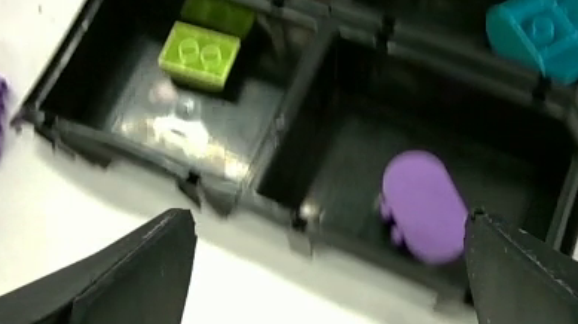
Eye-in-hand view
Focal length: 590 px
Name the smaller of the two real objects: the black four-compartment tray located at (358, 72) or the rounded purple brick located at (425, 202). the rounded purple brick
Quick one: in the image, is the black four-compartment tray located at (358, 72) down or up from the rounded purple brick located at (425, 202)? up
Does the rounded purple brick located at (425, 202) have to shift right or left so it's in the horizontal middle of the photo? left
